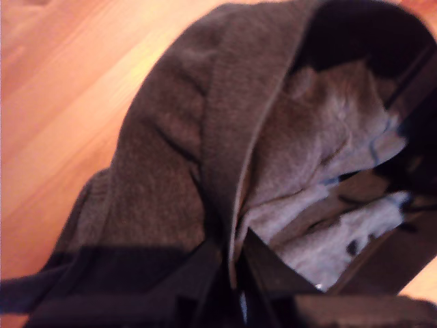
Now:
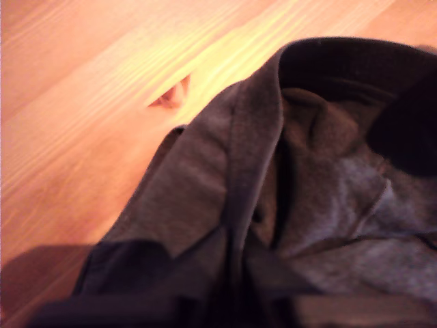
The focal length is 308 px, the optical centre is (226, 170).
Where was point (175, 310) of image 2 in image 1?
on the gripper
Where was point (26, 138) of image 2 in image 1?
[72, 126]
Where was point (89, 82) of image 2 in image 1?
[111, 84]
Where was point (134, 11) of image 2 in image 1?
[136, 31]
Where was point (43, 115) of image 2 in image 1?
[81, 109]
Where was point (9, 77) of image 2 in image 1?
[54, 85]
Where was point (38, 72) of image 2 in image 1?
[75, 80]
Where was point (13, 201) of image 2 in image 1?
[68, 169]
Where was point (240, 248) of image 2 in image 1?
on the gripper
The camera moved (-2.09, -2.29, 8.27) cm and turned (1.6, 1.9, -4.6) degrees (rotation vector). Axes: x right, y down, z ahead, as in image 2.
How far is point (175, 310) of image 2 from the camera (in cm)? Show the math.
Match in image 1: it moves with the camera, so can't triangulate
Depth ≈ 6.0 cm
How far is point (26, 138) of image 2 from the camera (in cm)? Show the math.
Match in image 1: (72, 126)
Lens distortion: small
Corrected for the turn = (72, 126) rotated by (-1.6, -1.9, 4.6) degrees = (63, 121)
Parallax in x = 63 - 26 = 37 px
Pixels from centre = 63 - 226 = -163 px
Depth = (focal length · move right - pixels from centre · move ahead) / parallax = (308 · (-2.09) - (-163) · 8.27) / 37 = (-643.72 - (-1348.01)) / 37 = 704.29 / 37 = 19.0 cm
